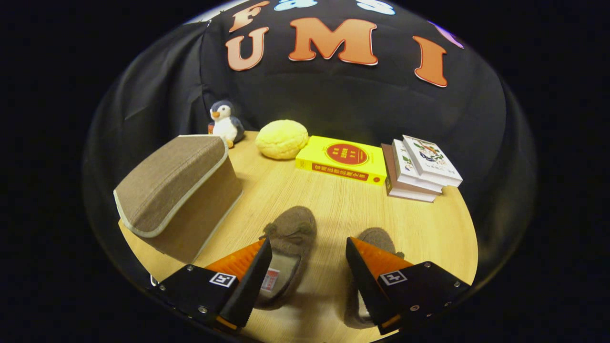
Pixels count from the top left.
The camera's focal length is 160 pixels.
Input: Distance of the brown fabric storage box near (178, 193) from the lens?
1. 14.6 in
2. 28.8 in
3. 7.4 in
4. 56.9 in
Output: 3
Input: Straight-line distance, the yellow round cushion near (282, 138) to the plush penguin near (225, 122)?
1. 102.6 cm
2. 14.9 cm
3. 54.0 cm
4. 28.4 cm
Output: 4
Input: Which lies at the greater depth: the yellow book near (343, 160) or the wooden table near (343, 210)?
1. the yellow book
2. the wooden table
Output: 1
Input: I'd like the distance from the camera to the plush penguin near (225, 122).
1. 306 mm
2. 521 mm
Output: 2
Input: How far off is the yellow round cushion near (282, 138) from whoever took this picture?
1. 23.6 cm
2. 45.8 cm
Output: 2
